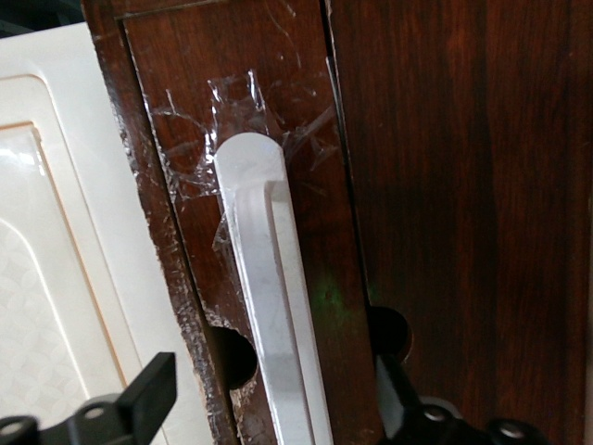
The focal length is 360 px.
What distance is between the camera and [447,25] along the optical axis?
14.1 cm

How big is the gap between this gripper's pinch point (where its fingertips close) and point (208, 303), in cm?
3.8

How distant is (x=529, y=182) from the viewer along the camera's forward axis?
0.160 meters

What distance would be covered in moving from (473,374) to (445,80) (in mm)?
148

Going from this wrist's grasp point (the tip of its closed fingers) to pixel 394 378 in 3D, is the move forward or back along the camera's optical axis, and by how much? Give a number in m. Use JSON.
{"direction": "back", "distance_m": 0.037}

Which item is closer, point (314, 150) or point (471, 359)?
point (314, 150)

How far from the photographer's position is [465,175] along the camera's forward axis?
0.159 metres

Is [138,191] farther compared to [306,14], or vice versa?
[138,191]

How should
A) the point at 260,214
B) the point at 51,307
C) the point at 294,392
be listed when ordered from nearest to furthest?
the point at 260,214, the point at 294,392, the point at 51,307

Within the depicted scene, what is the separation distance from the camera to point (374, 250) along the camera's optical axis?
0.551ft

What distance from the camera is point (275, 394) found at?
0.153 metres

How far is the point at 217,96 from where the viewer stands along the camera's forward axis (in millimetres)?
149

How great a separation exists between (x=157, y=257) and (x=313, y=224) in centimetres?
7.5

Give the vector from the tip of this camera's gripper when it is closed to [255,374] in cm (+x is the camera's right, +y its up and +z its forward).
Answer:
(-1.1, -2.5, 2.7)

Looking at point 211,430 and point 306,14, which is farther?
point 211,430

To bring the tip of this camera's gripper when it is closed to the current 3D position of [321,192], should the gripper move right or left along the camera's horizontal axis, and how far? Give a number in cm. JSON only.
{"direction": "right", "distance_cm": 2.2}

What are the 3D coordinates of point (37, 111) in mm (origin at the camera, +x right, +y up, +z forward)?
(-116, 51, 158)

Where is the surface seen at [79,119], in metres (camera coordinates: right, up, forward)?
(-0.098, 0.048, 0.159)

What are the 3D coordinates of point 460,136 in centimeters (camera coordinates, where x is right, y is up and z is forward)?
(6.9, 3.9, 15.4)

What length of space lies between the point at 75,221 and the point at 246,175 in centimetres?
8.9

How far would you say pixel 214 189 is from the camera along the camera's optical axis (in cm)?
16.0

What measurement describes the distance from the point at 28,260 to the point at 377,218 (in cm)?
17.2

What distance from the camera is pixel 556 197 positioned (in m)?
0.163

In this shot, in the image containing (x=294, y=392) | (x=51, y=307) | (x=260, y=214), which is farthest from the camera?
(x=51, y=307)

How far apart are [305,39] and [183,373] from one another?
0.176m

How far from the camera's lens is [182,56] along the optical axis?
0.144m

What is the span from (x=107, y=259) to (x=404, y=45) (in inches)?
6.55
